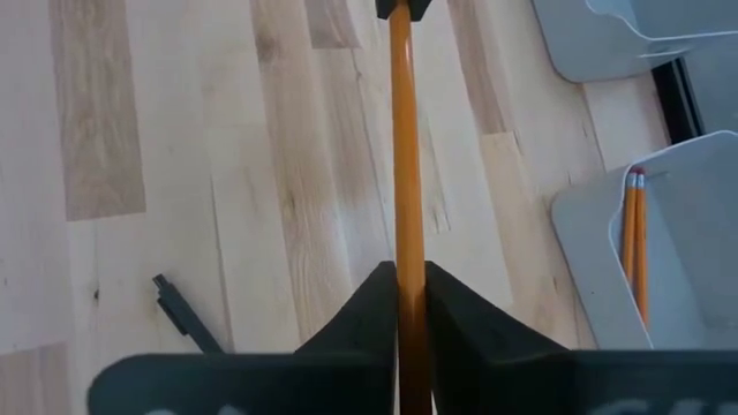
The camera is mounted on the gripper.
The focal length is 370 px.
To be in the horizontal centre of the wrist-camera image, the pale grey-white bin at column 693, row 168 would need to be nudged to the left.
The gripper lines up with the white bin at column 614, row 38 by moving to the right.
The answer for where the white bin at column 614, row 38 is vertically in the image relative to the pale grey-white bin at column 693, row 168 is up.
